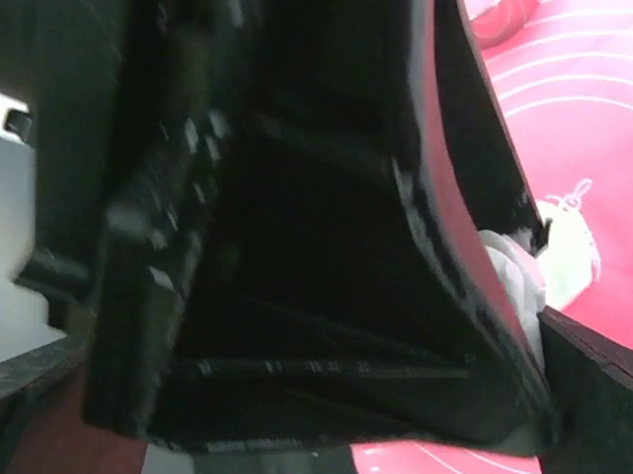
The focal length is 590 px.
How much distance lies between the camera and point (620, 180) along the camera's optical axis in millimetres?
274

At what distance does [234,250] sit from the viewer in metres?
0.083

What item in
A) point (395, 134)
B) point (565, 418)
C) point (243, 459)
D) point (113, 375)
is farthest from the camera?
point (243, 459)

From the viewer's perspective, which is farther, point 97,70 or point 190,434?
point 190,434

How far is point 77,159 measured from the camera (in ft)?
0.255

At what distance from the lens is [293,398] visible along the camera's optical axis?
4.10 inches

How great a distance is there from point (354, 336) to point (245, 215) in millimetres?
28

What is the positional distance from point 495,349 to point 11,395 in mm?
71

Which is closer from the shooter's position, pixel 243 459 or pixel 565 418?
pixel 565 418

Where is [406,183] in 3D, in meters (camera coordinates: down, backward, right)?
(-0.006, -0.061, 0.009)

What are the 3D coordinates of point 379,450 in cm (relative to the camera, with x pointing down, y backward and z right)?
(12.1, -32.7, 3.6)

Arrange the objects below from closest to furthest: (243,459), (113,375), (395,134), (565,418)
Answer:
(395,134)
(113,375)
(565,418)
(243,459)

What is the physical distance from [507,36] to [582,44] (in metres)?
0.043

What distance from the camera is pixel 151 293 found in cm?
6.9

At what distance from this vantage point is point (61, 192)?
0.269ft

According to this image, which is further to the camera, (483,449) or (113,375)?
(483,449)

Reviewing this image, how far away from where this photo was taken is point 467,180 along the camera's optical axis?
145 mm

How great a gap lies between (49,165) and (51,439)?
4.2 centimetres

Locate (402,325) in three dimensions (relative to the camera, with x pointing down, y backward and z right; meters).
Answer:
(0.014, -0.090, 0.013)

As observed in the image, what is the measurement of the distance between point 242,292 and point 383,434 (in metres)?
0.042

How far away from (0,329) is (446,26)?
0.613m

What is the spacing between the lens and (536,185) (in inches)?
11.77

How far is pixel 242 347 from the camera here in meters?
0.089
